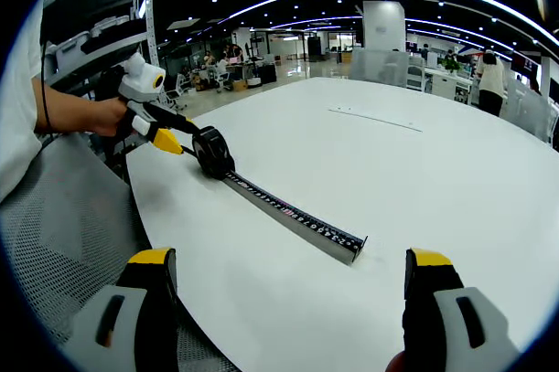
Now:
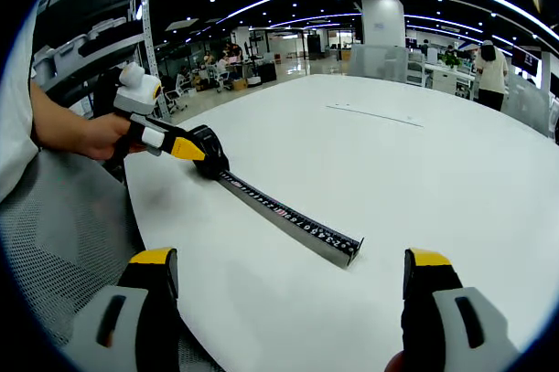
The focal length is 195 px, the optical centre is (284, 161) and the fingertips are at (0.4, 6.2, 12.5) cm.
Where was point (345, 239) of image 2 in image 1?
[350, 237]
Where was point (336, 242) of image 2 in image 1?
[341, 240]
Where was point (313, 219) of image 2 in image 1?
[319, 219]
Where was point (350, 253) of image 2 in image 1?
[355, 250]
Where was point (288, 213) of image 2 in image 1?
[295, 213]
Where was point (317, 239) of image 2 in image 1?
[324, 237]
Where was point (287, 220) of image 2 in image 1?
[294, 220]
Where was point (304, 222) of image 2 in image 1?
[310, 221]
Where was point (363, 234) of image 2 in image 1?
[367, 233]
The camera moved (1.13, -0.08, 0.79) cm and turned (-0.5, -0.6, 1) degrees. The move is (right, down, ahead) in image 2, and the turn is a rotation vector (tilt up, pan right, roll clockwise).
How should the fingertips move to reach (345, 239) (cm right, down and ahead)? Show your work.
In image 1: (350, 237)
Lens distortion: small
Corrected for the turn = (350, 237) rotated by (0.5, 0.6, -1) degrees = (353, 234)
Disparity in x = 353 - 345 = 8 px, too small to triangulate
Estimated depth: about 17.9 cm
Right of the camera: about 6.1 cm
Down from the camera: about 7.9 cm
From the fingertips = (right, down, depth) - fingertips = (6.1, 7.9, 17.9) - (0.4, 6.2, 12.5) = (5.7, 1.7, 5.4) cm
Would closing now pinch that exact spot? no
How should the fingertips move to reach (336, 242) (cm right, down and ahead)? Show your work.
In image 1: (341, 240)
Lens distortion: small
Corrected for the turn = (341, 240) rotated by (0.5, 0.6, -1) degrees = (344, 237)
Disparity in x = 344 - 336 = 8 px, too small to triangulate
Estimated depth: about 17.8 cm
Right of the camera: about 5.1 cm
Down from the camera: about 8.2 cm
From the fingertips = (right, down, depth) - fingertips = (5.1, 8.2, 17.8) - (0.4, 6.2, 12.5) = (4.7, 2.0, 5.3) cm
Would closing now pinch that exact spot? no
